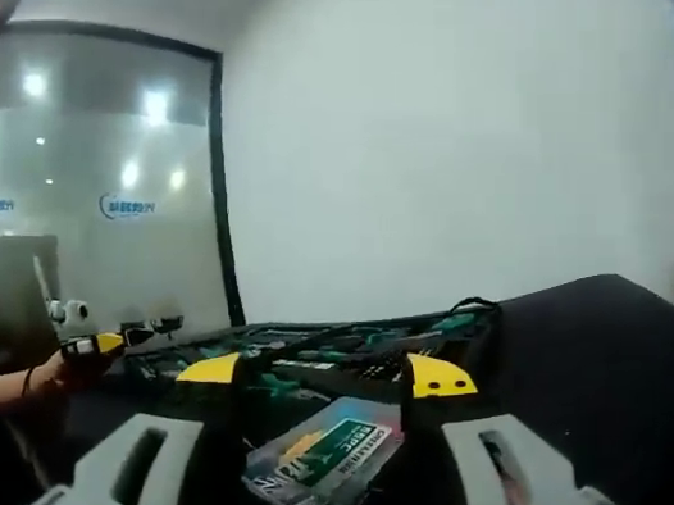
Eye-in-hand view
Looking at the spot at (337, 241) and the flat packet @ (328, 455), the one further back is the spot at (337, 241).
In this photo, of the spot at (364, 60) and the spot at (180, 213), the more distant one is the spot at (180, 213).
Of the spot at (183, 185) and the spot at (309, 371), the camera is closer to the spot at (309, 371).
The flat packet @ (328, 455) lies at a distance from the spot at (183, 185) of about 120.1 cm.
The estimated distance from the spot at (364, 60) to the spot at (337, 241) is 54.9 cm.
